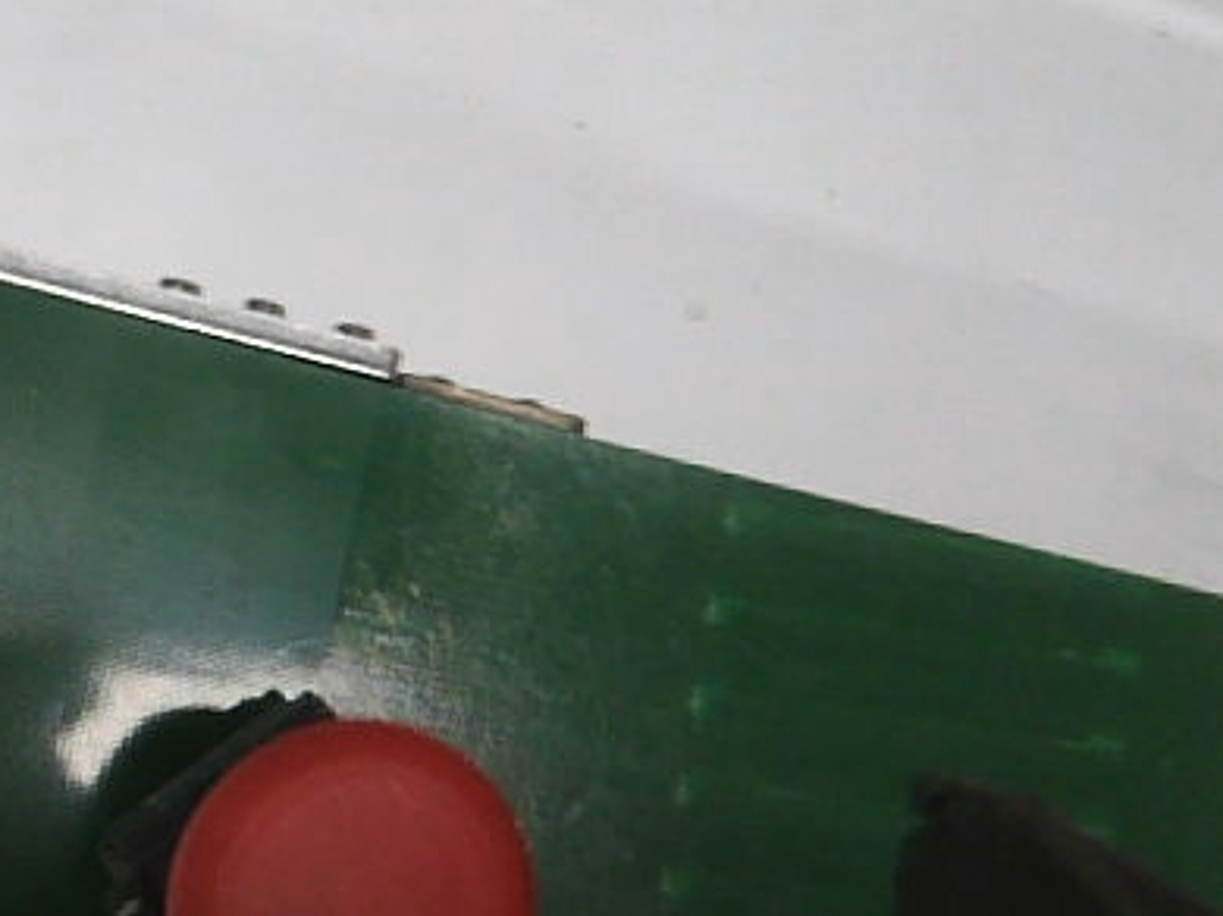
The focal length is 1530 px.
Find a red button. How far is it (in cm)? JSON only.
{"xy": [355, 867], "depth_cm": 16.3}
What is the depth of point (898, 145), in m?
0.345
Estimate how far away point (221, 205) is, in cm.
30.4
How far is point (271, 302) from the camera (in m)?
0.303
